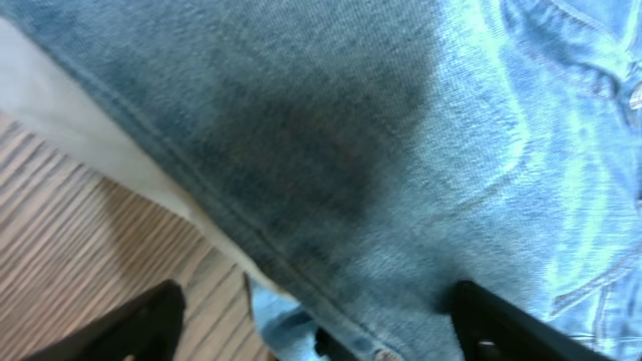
In camera coordinates, the spot at [200, 289] has a depth of 15.5 centimeters.
Measured from the camera, the spot at [187, 113] is 8.5 centimeters away.
The range from the camera to the spot at [169, 261] is 14.7 centimeters.
Of the spot at [70, 232] and the spot at [451, 340], the more remote from the camera is the spot at [70, 232].
The spot at [53, 195] lies at roughly 12.6 centimeters from the camera.
Looking through the camera, the spot at [148, 215] is about 14.0 centimeters away.
